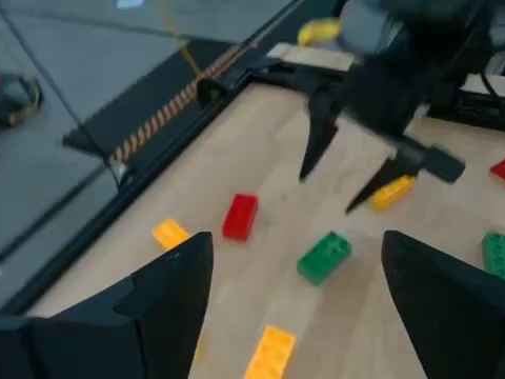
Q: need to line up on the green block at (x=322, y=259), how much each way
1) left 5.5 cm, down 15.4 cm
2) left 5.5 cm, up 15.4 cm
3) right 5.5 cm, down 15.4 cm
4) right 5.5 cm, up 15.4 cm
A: 3
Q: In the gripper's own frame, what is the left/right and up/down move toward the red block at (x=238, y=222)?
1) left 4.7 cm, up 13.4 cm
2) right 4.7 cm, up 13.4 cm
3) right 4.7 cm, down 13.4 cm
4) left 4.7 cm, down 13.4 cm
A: 4
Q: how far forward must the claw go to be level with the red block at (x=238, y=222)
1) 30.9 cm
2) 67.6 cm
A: 1
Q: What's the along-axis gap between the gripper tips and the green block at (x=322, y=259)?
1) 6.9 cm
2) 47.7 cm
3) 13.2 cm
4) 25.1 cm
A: 4
